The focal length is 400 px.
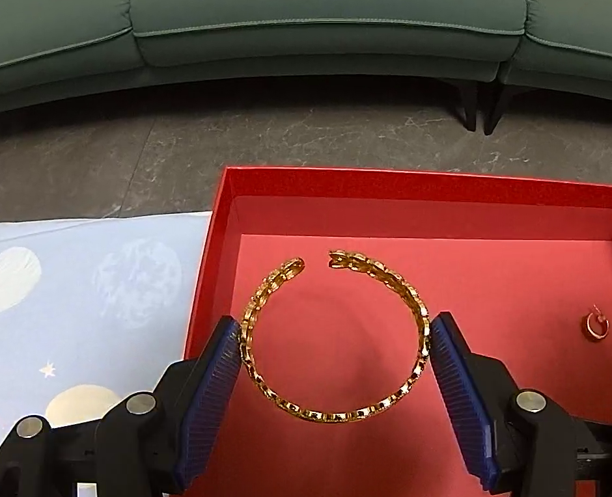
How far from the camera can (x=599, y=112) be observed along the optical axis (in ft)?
3.04

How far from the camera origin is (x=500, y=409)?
70 mm

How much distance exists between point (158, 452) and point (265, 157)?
2.560 feet

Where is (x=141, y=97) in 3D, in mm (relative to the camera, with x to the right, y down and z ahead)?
(-444, -393, 958)

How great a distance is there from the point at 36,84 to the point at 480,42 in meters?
0.85

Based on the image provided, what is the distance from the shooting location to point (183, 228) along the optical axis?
8.56 inches

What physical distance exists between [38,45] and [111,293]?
26.23 inches

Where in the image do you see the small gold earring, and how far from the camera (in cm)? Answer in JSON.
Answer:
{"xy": [594, 325], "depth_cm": 17.4}

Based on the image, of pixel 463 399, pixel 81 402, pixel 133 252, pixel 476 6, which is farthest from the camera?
pixel 476 6

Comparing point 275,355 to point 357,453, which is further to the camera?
point 275,355

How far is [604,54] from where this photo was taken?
0.56 metres

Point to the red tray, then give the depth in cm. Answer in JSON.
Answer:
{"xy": [562, 203], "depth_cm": 18.3}

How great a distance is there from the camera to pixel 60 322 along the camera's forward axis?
18.4cm

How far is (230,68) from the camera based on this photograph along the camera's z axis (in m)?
0.66

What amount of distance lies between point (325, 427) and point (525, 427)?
108 mm

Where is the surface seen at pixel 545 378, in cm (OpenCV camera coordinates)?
(11.4, 6.5, 16.4)

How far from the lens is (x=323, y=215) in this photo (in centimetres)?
19.8

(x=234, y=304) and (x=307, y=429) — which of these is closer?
(x=307, y=429)

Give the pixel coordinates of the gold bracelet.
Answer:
[335,337]

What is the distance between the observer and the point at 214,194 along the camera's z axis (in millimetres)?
759
